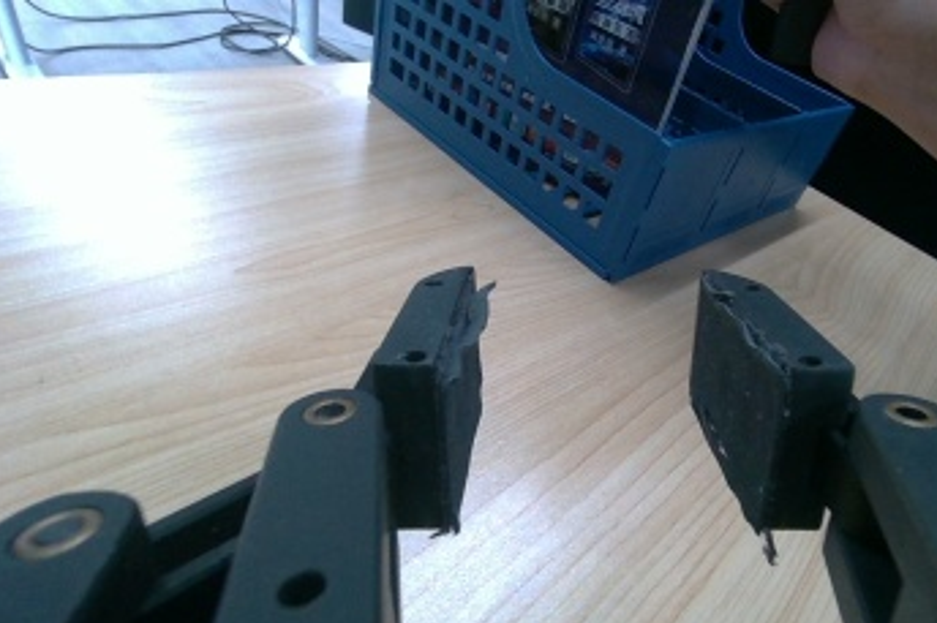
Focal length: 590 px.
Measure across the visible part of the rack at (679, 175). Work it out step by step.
Actual span ≈ 30.0 cm
Edge pixels: (434, 140), (834, 140)
Apparent span = 834 - 434 = 400 px
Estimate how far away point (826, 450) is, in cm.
7.9
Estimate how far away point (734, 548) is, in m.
0.229
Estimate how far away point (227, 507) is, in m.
0.070
